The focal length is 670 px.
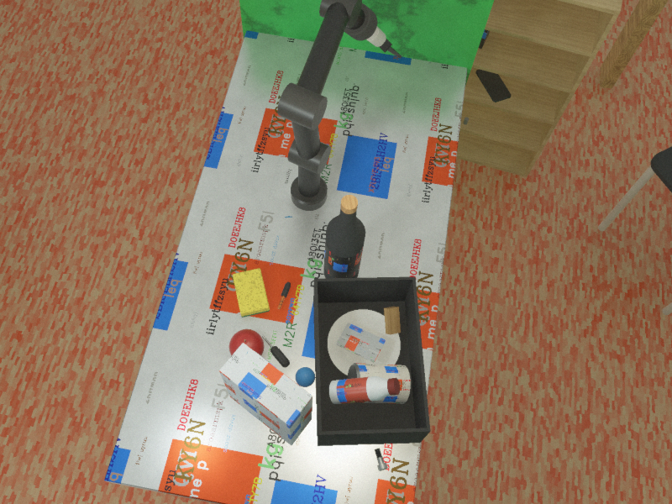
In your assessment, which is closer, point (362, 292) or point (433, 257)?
point (362, 292)

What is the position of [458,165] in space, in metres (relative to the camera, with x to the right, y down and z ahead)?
(0.484, -0.341, 2.652)

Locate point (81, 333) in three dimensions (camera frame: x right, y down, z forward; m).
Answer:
(-0.873, 0.280, 2.293)

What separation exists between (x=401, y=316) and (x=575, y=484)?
3.764 ft

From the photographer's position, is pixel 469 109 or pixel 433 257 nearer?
pixel 433 257

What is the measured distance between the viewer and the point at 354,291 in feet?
4.467

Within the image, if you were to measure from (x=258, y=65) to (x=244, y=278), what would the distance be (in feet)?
1.939

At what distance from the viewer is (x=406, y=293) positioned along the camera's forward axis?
138.5 centimetres

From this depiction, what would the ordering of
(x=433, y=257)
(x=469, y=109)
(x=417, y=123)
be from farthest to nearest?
1. (x=469, y=109)
2. (x=417, y=123)
3. (x=433, y=257)

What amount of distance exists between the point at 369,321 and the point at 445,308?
1050 mm

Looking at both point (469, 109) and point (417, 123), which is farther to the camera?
point (469, 109)

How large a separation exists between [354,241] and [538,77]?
124.6cm

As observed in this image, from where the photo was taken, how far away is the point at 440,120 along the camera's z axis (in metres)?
1.635

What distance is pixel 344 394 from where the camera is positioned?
3.976ft

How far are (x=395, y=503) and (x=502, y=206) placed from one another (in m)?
1.570

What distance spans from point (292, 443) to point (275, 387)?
7.68 inches

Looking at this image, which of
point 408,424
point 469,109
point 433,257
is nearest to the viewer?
point 408,424

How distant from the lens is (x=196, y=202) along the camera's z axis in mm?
1510

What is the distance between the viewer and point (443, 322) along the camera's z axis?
7.767ft

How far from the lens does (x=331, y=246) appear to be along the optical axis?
1282 mm

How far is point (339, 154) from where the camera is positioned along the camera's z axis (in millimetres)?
1581

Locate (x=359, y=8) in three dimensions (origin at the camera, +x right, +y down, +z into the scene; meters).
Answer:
(0.050, -0.505, 1.391)

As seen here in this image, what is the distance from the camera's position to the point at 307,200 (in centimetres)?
148.3
